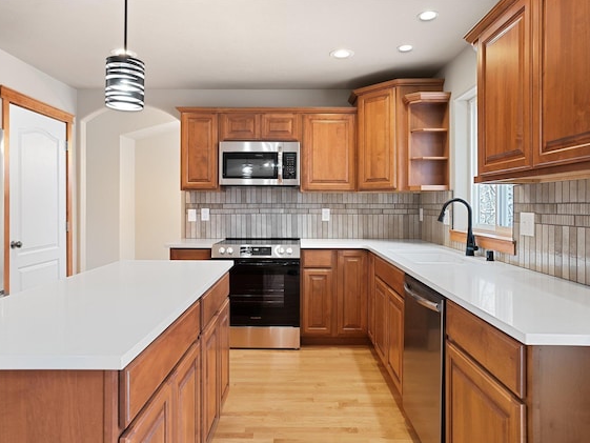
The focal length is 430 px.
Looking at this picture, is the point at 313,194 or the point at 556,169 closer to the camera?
the point at 556,169

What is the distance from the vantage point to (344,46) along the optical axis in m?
3.30

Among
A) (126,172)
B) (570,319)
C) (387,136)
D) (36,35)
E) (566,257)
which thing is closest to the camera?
(570,319)

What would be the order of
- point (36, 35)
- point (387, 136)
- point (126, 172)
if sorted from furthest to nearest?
point (126, 172), point (387, 136), point (36, 35)

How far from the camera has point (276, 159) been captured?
409 cm

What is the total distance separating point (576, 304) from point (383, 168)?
8.08ft

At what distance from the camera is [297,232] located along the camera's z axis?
4.47 meters

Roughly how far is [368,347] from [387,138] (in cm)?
185

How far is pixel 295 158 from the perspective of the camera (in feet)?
13.4

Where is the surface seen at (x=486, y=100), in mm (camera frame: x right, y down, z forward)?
(930, -589, 2127)

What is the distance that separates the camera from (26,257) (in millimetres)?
3688

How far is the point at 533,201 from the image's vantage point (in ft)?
7.54

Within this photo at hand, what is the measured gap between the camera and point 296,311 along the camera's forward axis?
3.77 metres

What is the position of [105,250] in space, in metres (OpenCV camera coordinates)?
(-2.28, 0.35, 5.17)

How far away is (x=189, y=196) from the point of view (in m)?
4.49

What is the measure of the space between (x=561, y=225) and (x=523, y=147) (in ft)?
1.71

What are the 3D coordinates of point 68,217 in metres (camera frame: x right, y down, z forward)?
(-2.28, -0.04, 4.33)

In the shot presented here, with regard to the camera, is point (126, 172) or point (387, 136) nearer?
point (387, 136)

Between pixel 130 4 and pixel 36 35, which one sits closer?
pixel 130 4

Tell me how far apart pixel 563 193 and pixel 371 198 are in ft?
8.14

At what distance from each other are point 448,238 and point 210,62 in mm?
2465

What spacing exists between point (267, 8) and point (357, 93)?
1.54 m

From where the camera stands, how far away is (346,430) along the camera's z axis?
2.37 m
